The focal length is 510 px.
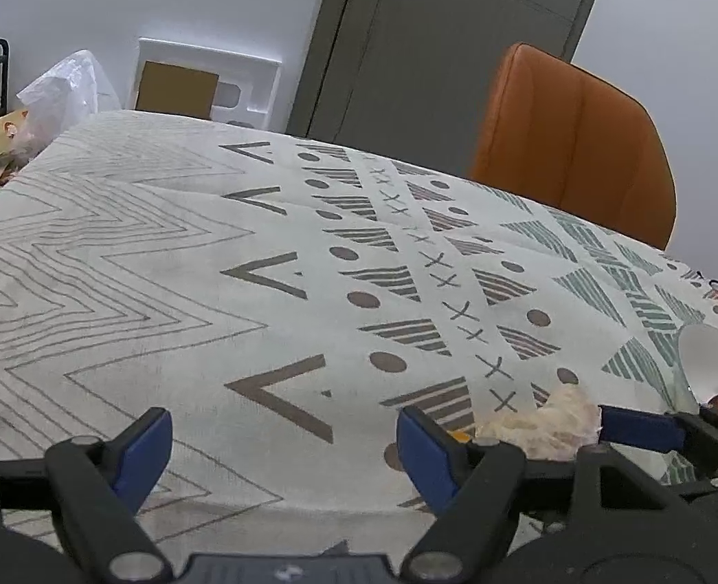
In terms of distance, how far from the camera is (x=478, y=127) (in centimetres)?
170.9

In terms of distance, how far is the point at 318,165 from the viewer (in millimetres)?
407

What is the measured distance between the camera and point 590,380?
0.953ft

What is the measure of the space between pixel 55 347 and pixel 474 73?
5.546 ft

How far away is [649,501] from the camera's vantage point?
0.075m

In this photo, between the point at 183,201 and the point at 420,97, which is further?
the point at 420,97

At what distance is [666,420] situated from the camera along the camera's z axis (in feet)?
0.724

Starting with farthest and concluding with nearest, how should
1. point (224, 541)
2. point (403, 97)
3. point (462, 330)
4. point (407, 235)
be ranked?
1. point (403, 97)
2. point (407, 235)
3. point (462, 330)
4. point (224, 541)

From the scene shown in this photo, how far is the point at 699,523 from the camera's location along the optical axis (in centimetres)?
6.3

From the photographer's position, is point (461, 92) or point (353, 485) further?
point (461, 92)

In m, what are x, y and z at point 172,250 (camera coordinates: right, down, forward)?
(-0.099, -0.023, 0.258)

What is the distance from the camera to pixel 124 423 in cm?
16.6

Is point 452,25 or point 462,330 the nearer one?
point 462,330

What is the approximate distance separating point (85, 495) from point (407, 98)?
1.704 m

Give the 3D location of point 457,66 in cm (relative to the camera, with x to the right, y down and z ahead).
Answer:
(34.6, -74.6, 157.2)

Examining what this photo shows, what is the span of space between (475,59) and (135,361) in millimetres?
1670

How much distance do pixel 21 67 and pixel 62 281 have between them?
163.5 centimetres

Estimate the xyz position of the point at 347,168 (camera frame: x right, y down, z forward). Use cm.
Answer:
(-0.9, -10.3, 42.0)

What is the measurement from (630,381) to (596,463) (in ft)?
0.827

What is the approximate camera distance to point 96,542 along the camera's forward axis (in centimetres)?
5.9

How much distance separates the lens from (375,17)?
4.739ft

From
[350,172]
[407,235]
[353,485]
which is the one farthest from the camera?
[350,172]

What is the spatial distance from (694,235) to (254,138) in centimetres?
114.2
